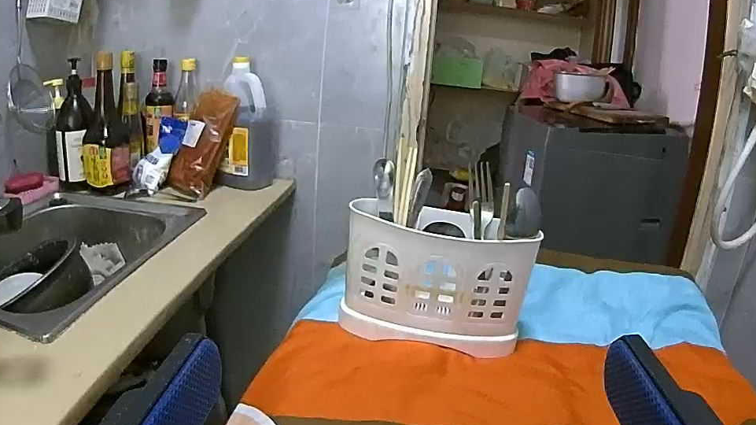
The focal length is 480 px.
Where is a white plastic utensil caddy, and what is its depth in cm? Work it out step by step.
Location: (415, 286)
Opposite edges: (347, 264), (522, 299)
Size in the image = √((522 - 347)² + (299 - 264)²) = 178 px
Real size ≈ 17.4 cm
Depth = focal length · real size / size in the image = 480 · 17.4 / 178 = 46.9 cm
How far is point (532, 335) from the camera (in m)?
0.509
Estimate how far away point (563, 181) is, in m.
1.315
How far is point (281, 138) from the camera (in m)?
0.960
